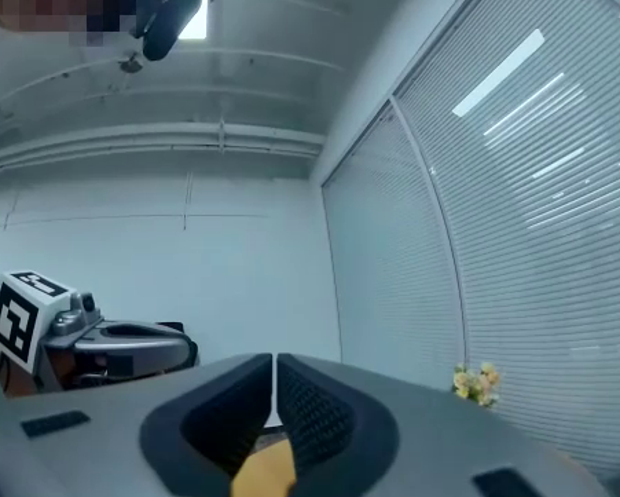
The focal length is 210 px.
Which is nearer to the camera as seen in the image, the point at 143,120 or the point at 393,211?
the point at 393,211

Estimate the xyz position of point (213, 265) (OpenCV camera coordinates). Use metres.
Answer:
(-0.853, 0.148, 1.717)

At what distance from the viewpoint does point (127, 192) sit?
1.59 metres

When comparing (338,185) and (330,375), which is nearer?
(330,375)

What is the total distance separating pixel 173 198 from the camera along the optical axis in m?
1.76

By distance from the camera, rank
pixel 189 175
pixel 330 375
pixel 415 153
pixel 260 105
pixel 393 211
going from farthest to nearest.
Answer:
pixel 260 105, pixel 189 175, pixel 393 211, pixel 415 153, pixel 330 375

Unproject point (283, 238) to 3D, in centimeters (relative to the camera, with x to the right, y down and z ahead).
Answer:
(-25.3, -9.5, 202.1)

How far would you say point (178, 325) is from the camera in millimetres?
1415

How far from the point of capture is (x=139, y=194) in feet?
5.37

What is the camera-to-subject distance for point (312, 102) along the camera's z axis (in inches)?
80.04

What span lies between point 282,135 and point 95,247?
2.08 m

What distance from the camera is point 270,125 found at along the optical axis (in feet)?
7.10

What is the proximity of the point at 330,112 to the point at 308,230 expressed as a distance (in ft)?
3.89

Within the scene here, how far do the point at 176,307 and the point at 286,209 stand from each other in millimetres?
1423

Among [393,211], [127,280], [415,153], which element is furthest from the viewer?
[127,280]

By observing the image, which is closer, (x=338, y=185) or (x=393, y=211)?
(x=393, y=211)

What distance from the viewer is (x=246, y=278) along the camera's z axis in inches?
69.92

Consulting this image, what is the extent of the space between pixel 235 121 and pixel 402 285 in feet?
7.46

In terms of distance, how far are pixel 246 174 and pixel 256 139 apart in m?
0.46

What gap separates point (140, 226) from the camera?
1.56m

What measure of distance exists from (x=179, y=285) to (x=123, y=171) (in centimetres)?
146.5

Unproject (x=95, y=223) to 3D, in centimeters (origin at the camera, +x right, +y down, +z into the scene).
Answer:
(-206.5, -25.8, 138.1)

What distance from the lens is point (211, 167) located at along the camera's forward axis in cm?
201.2
